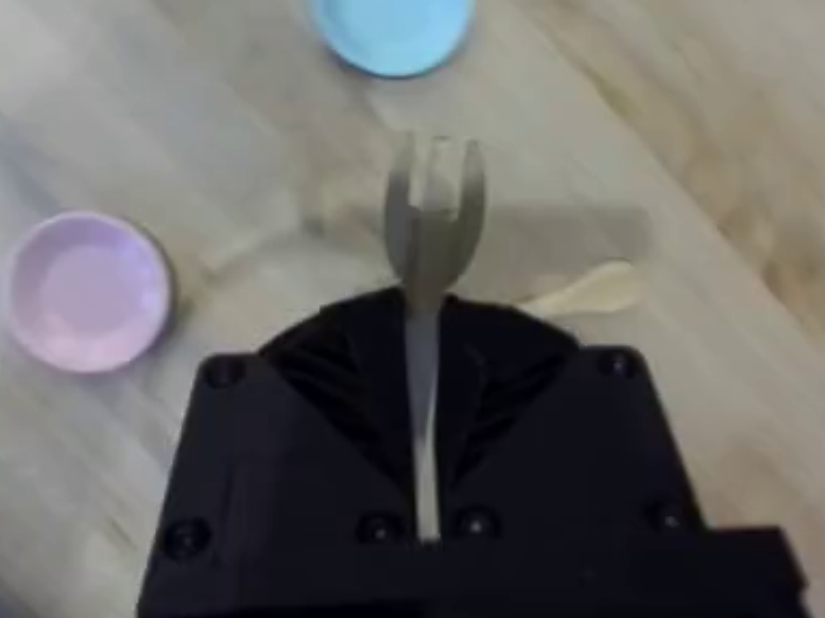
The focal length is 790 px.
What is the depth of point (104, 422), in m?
0.40
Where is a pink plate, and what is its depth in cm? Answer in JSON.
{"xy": [87, 284], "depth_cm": 39.1}
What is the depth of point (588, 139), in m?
0.41
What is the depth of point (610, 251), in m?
0.41
